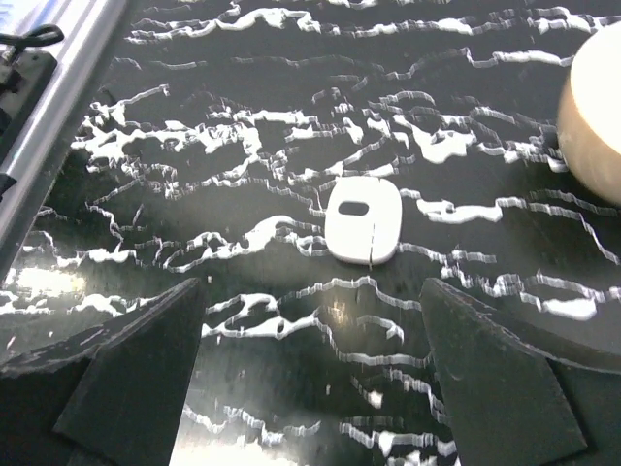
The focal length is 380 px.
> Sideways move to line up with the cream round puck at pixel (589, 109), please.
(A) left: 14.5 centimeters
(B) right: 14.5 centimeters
B
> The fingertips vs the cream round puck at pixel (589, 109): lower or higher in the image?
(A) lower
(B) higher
A
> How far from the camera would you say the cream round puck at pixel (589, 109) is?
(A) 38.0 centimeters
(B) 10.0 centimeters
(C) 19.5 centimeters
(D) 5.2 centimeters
C
